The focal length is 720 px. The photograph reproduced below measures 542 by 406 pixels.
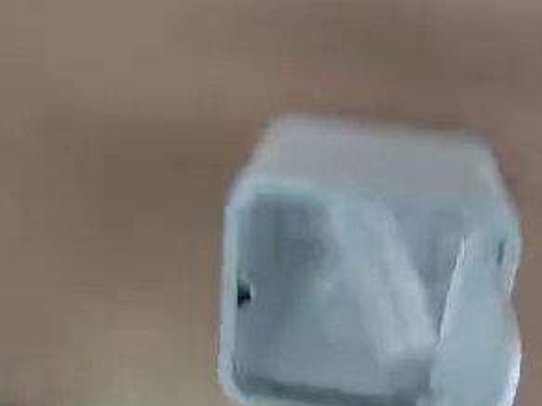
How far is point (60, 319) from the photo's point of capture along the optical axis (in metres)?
0.567

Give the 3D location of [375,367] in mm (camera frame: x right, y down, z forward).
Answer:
(65, 102, 439)

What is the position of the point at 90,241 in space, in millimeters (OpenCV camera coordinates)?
(-130, 29, 530)

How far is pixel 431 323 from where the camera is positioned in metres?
0.419

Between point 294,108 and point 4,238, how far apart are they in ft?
0.791

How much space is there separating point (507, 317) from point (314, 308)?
0.213 m

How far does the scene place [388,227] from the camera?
0.464 meters

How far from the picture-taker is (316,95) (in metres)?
0.453

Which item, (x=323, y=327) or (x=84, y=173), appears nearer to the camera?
(x=323, y=327)

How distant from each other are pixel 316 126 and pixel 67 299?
24.8 centimetres

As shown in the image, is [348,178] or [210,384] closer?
[348,178]

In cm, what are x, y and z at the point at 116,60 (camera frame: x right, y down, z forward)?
(-9.8, -9.1, 46.4)

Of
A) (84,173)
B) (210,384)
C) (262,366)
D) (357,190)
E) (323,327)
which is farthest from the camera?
(210,384)

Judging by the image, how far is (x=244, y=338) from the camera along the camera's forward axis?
408 millimetres

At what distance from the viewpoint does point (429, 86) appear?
1.442 ft

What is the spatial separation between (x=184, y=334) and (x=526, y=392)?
264 mm

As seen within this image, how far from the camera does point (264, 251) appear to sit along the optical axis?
44.7 cm

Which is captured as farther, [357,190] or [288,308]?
[288,308]

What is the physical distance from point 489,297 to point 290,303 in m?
0.190

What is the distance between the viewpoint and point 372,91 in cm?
44.7

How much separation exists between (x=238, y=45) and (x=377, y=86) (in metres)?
0.090

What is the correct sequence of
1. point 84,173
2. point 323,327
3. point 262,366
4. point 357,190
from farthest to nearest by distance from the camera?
point 84,173
point 323,327
point 262,366
point 357,190

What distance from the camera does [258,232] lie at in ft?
1.382
